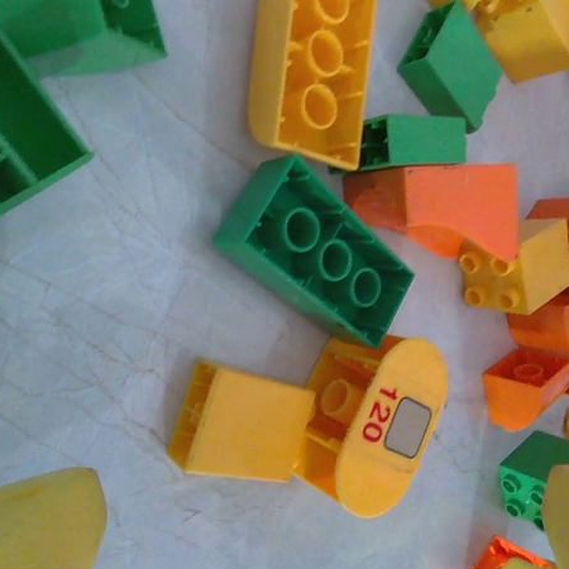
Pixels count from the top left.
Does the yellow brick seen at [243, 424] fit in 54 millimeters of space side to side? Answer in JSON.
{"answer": true}

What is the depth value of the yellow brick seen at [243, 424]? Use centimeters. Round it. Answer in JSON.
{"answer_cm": 15}

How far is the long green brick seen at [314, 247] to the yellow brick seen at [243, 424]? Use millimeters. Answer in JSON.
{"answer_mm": 59}

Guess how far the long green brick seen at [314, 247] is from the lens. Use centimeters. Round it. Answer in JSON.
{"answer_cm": 16}

